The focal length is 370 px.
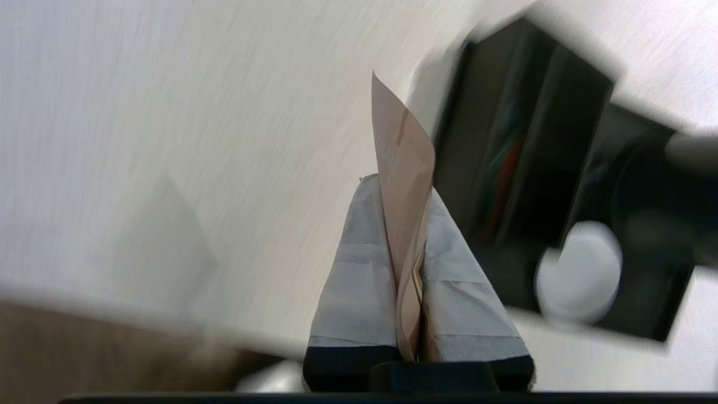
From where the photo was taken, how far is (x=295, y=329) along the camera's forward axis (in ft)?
1.123

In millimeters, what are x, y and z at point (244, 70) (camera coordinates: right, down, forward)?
(-96, -114, 303)

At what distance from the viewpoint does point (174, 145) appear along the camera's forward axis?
296mm

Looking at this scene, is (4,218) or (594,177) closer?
(4,218)

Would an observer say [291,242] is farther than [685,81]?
No

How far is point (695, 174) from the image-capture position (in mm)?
324

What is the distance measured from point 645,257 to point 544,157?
222 mm

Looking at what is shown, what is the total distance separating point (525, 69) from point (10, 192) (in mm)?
397

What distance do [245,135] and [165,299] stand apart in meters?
0.156

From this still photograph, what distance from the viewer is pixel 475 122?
29.1 cm

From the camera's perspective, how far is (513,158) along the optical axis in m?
0.278

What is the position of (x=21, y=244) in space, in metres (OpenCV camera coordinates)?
(-0.261, 0.029, 0.278)

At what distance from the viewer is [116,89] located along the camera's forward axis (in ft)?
0.922

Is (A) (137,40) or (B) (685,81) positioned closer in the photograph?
(A) (137,40)

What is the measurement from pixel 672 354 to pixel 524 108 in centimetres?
43.7

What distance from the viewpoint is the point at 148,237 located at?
30.0 cm

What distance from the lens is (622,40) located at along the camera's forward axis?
15.50 inches
